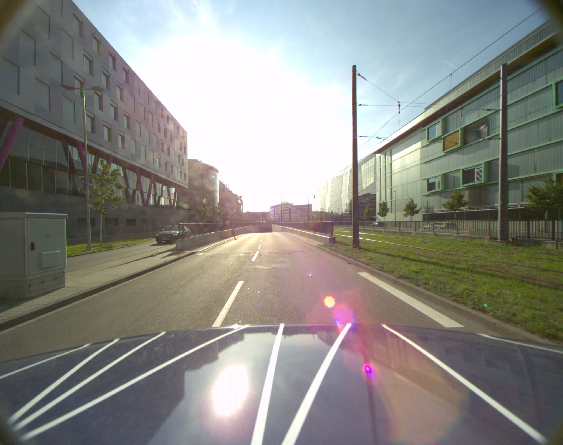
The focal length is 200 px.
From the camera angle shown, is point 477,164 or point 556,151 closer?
point 556,151

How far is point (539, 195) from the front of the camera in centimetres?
2142

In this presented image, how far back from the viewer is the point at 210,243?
1744 centimetres

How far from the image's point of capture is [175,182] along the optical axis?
161ft

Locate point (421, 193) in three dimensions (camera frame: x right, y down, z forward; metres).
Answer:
(31.68, -7.16, 45.14)

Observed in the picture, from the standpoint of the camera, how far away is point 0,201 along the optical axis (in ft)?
55.2

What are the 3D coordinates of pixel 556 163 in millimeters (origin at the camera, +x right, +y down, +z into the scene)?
(33271, -7413, 24020)

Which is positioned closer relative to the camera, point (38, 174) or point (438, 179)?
point (38, 174)

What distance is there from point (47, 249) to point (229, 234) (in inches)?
862

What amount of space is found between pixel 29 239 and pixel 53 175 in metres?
27.6

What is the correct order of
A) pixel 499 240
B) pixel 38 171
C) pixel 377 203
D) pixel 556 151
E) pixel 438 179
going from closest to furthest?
1. pixel 499 240
2. pixel 38 171
3. pixel 556 151
4. pixel 438 179
5. pixel 377 203

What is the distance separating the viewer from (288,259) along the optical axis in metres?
9.03

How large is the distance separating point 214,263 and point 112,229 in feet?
97.9

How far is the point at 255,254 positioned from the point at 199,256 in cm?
312

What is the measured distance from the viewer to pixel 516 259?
737 cm

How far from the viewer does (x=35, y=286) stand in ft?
13.9

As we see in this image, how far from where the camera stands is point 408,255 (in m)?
8.92

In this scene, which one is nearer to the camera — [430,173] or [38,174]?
[38,174]

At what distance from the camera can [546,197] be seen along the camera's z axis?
21.1m

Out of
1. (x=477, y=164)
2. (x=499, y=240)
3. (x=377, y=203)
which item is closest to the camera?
(x=499, y=240)

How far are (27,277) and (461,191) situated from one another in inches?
1957

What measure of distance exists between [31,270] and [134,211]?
36.0 m

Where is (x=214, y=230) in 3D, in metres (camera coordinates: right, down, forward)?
(-6.89, 0.57, 19.95)
